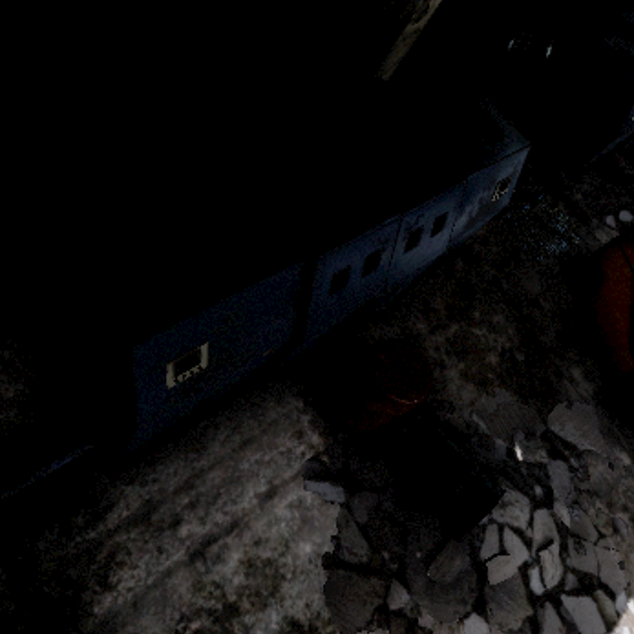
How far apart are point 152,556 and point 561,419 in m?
4.96

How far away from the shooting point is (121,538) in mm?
4788

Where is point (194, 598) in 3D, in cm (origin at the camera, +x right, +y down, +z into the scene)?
(-95, 213, 483)

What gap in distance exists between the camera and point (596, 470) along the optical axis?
715 cm

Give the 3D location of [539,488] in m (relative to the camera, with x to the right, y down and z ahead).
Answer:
(2.38, 1.78, 6.47)

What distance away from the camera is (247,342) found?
454 centimetres

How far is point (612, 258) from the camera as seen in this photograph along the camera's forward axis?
25.7 ft

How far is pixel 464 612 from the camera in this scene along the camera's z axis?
18.7 feet

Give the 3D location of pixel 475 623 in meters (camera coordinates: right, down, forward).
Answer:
(1.46, 2.76, 5.70)

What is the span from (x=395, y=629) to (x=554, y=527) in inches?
82.4

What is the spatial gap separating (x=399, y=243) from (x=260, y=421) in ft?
6.92

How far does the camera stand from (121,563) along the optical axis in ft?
15.5

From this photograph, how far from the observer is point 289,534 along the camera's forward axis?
5337 mm

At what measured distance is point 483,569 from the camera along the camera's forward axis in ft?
19.2

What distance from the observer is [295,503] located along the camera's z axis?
547cm
